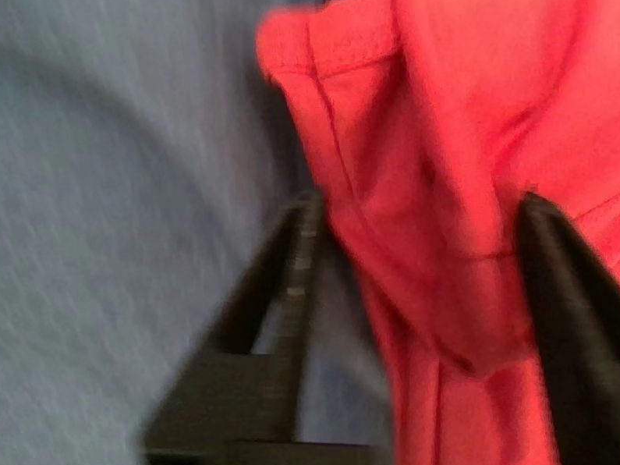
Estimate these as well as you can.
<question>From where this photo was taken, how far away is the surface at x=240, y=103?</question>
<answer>14.0cm.</answer>
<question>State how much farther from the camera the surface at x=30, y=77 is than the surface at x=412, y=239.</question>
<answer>2.3cm.</answer>
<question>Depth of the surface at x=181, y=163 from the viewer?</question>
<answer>14.1cm.</answer>
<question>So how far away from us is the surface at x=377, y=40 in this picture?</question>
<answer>10.5cm.</answer>
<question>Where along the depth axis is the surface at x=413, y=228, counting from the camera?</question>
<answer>11.4cm.</answer>
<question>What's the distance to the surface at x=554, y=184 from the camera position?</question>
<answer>11.1cm.</answer>
